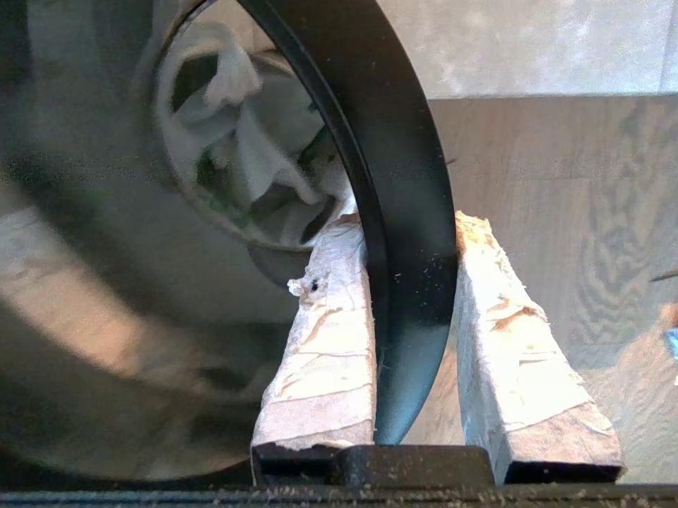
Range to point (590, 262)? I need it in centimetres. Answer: 75.8
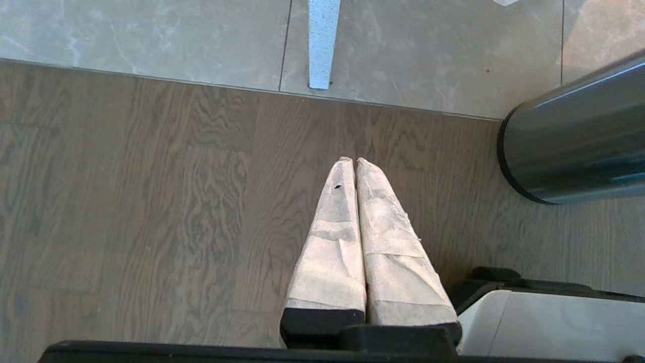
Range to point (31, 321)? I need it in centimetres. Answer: 63.0
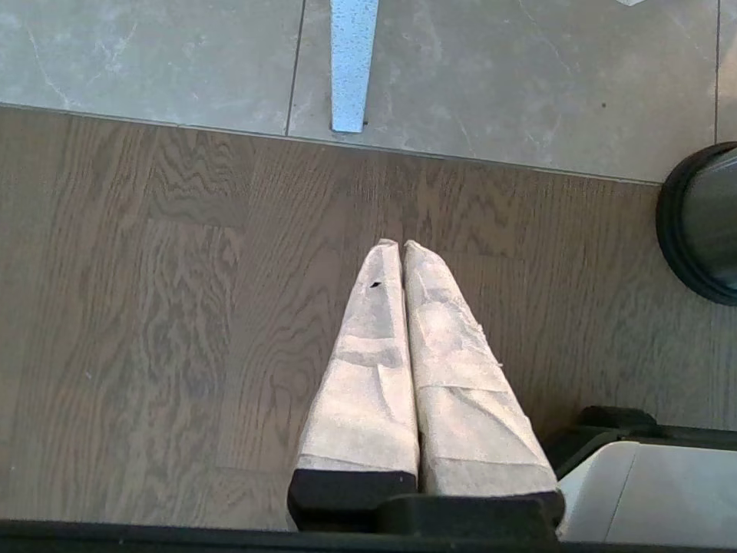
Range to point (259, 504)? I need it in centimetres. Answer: 63.2
